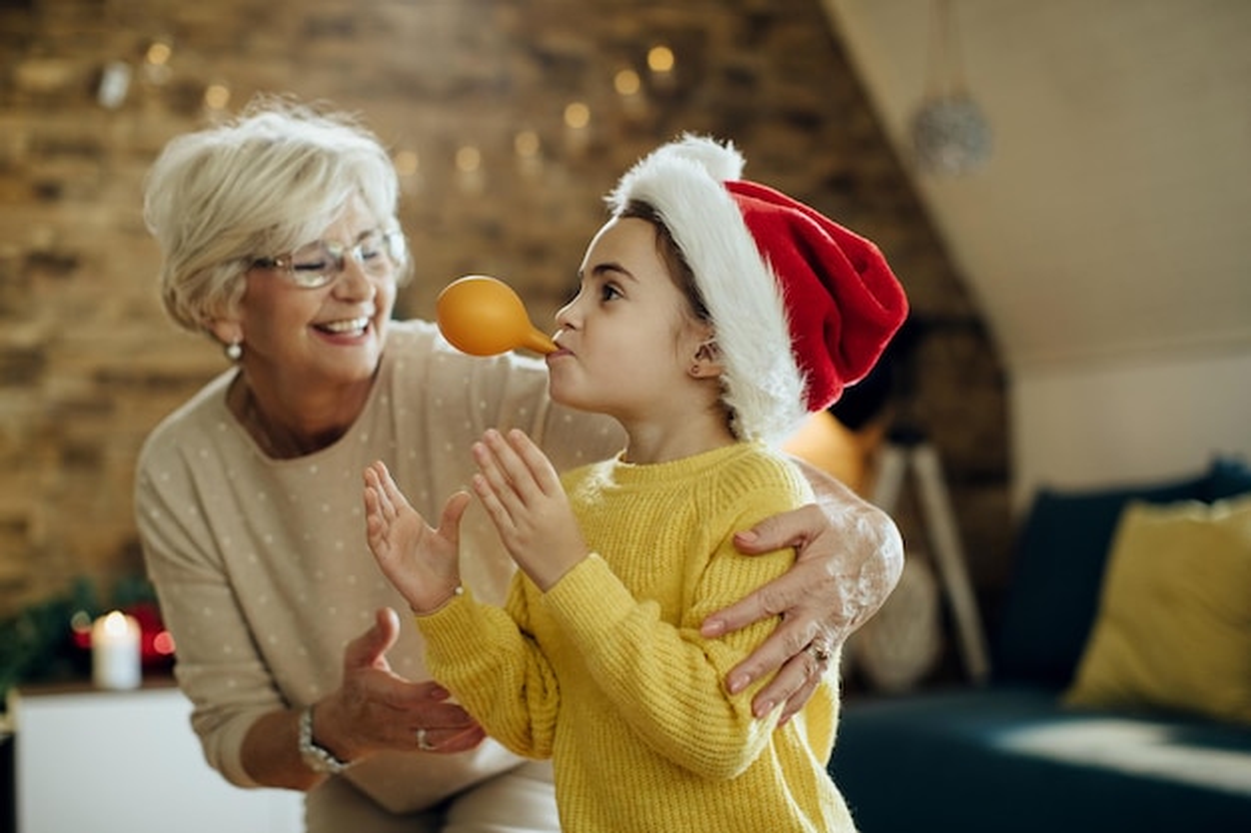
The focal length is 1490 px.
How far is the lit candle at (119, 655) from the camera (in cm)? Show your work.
Edges: (115, 611), (116, 690)
Real span ≈ 18.5 cm
Span in the image = sqrt((116 - 115)^2 + (690 - 611)^2) = 79 px
Depth = focal length * real span / span in the image = 1490 * 18.5 / 79 = 348.9 cm
